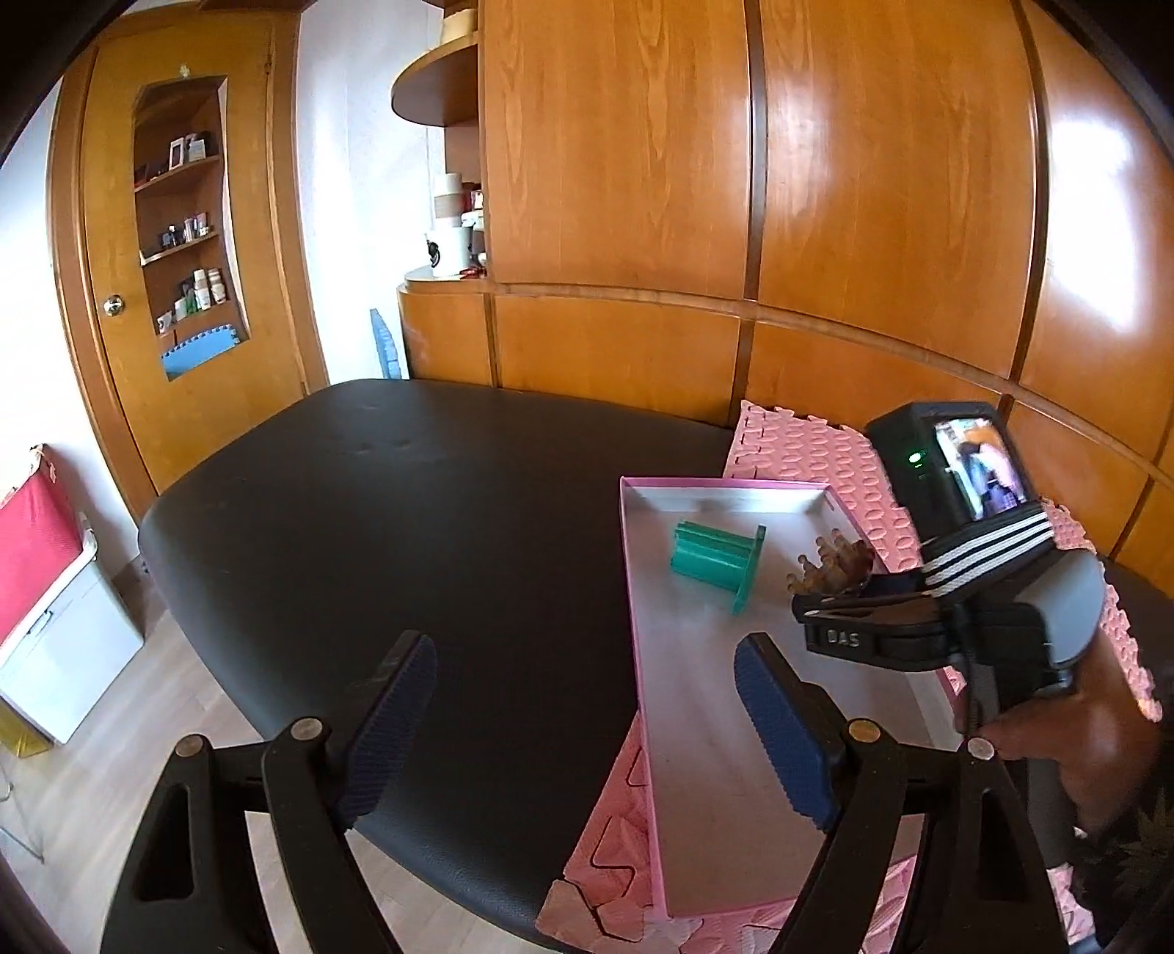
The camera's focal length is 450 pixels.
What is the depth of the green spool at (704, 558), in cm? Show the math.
Physical size: about 5.5 cm
Endpoints: (674, 551), (756, 572)
Size in the image = sqrt((756 - 674)^2 + (572 - 551)^2) = 85 px
Depth = focal length * physical size / size in the image = 450 * 5.5 / 85 = 29.1 cm
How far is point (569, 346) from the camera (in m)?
0.633
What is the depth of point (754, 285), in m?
0.478
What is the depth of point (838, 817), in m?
0.051
